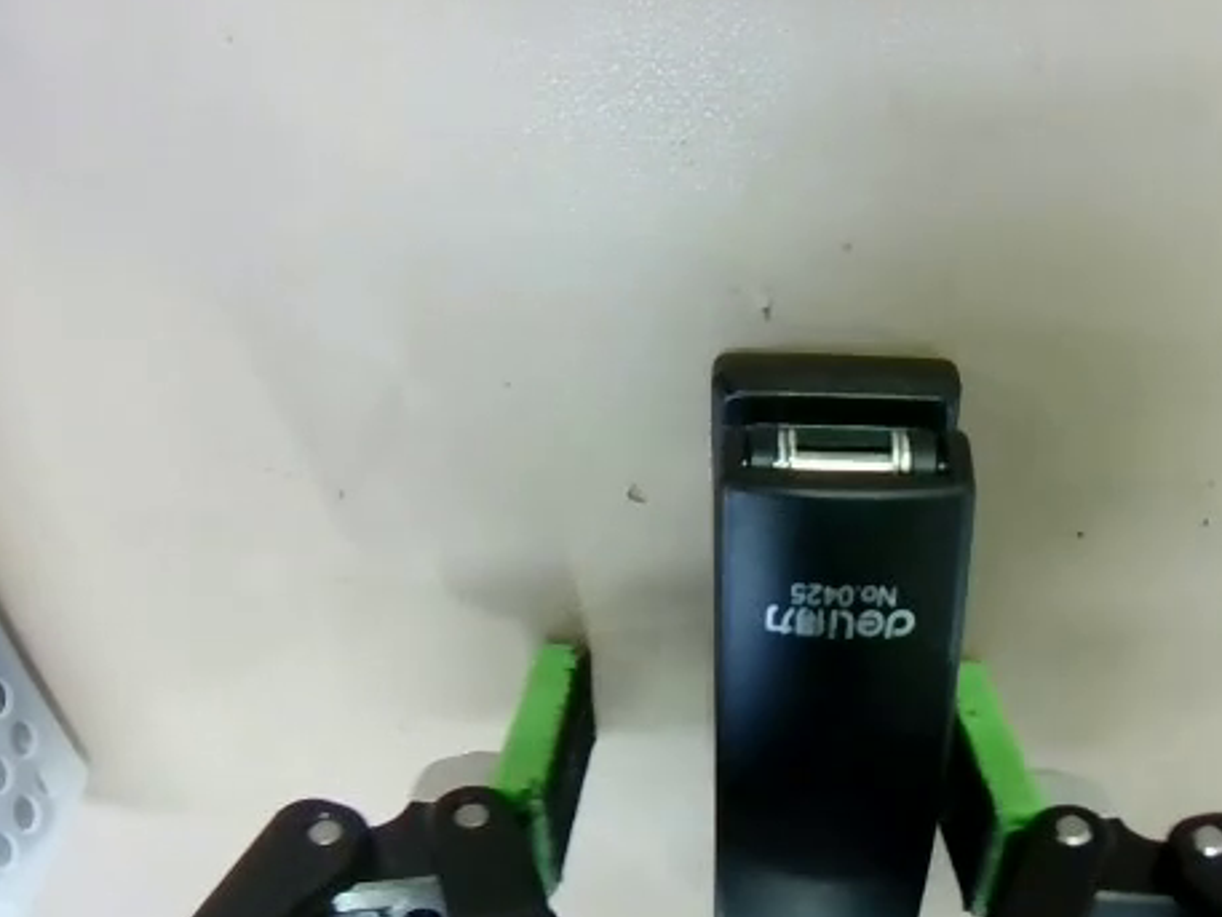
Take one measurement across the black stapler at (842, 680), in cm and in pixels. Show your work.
Real size ~ 2.8 cm
Edge pixels: (716, 681), (959, 680)
Size in pixels = sqrt((959 - 716)**2 + (681 - 680)**2) = 243 px
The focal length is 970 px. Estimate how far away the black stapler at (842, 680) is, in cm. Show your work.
Distance = focal length * real size / size in pixels = 970 * 2.8 / 243 = 11.2 cm
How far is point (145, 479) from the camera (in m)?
0.140
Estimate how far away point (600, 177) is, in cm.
10.8
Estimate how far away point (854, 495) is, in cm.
10.0
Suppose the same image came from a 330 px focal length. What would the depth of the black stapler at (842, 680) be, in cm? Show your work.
Distance = focal length * real size / size in pixels = 330 * 2.8 / 243 = 3.8 cm
